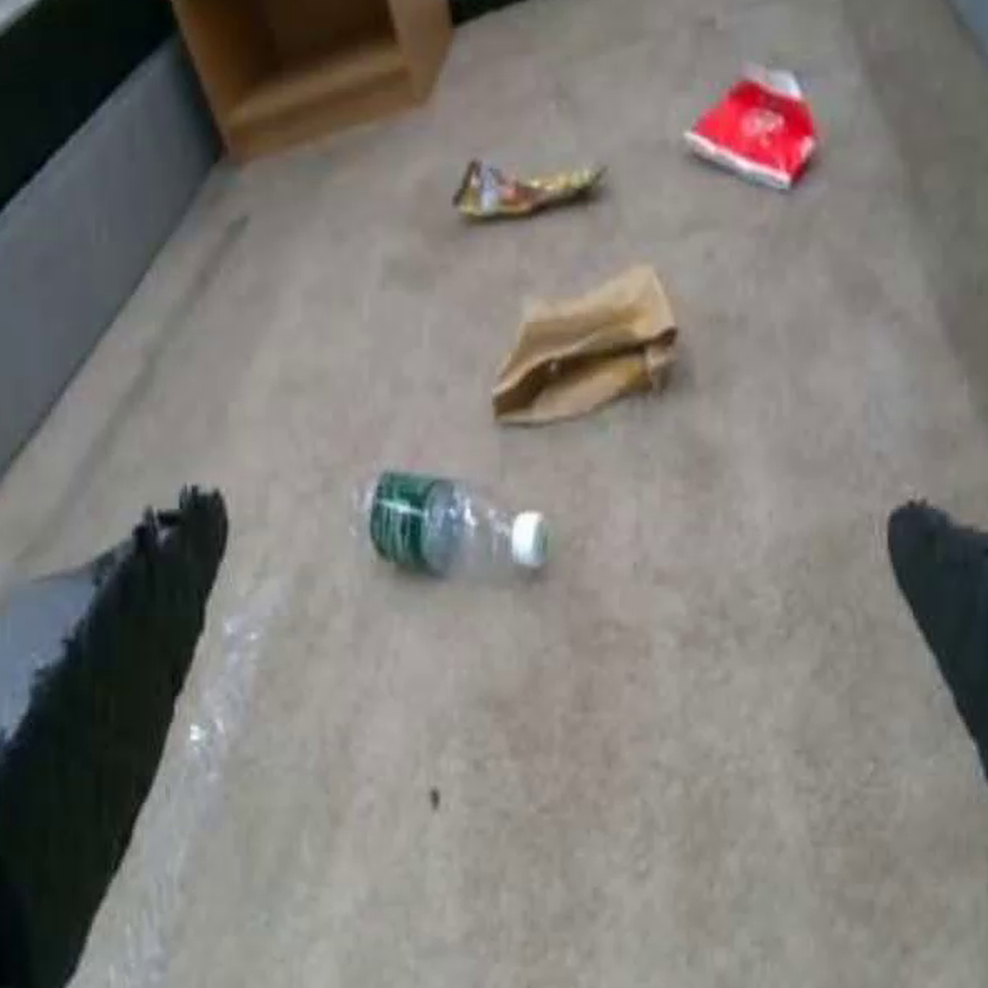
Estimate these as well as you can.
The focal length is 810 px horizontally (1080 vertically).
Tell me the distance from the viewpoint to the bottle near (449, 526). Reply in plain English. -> The range from the camera to the bottle near (449, 526) is 0.659 m.
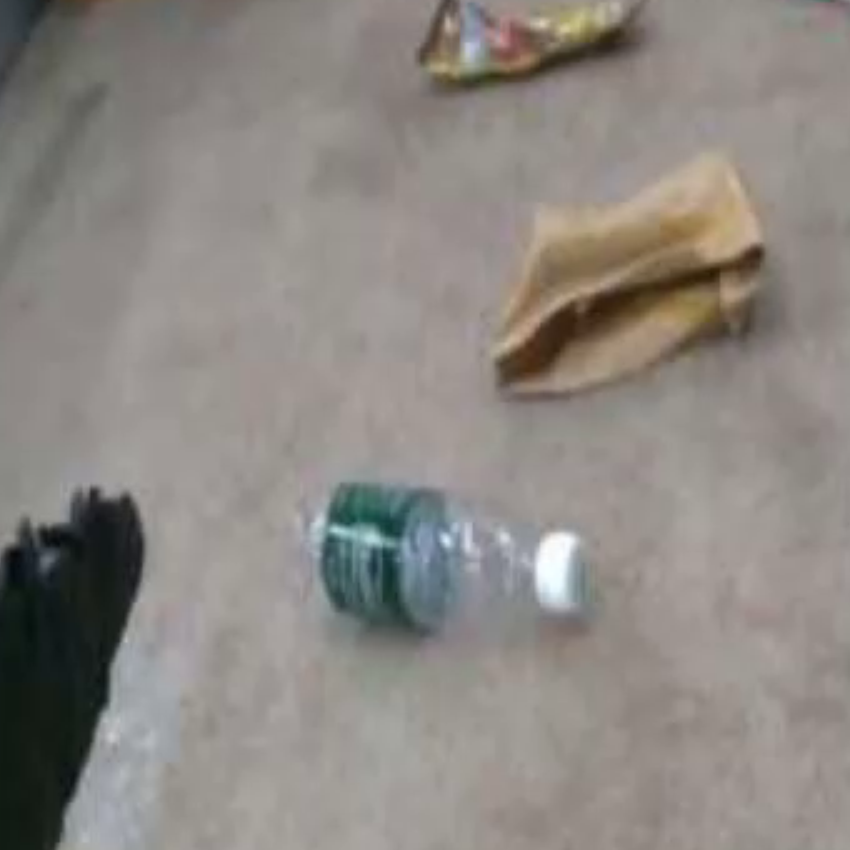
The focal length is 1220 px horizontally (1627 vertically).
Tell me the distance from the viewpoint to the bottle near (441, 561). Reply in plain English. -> The range from the camera to the bottle near (441, 561) is 0.664 m.
